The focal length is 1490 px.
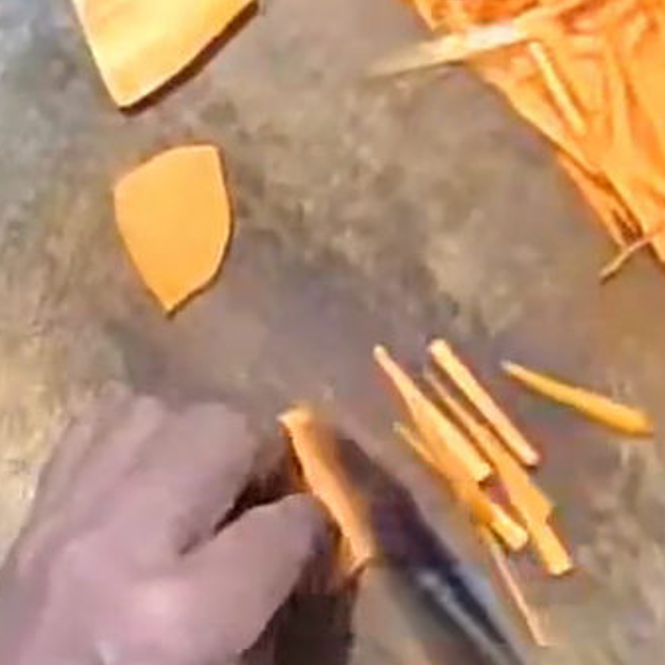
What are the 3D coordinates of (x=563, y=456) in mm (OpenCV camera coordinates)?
(66, 36, 440)

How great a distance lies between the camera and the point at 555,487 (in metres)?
0.438

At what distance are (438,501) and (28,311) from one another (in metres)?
0.131

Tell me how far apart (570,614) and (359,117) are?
159 mm

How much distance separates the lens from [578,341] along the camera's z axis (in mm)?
450

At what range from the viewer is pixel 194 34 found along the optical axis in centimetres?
44.6

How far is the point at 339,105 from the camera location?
45.6cm

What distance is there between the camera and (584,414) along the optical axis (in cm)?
44.5

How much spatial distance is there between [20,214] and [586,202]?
0.554 ft

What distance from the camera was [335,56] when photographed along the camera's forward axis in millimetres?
459

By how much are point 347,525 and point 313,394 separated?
3.9 centimetres

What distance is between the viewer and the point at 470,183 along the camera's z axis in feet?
1.502

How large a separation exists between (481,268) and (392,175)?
0.038m

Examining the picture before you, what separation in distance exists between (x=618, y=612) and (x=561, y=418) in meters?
0.058

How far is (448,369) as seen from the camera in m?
0.441

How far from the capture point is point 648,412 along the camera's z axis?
17.61 inches

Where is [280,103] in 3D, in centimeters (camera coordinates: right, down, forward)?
(-1.6, -6.8, 45.3)

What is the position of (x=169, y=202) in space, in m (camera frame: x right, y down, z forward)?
(-0.048, -0.038, 0.436)
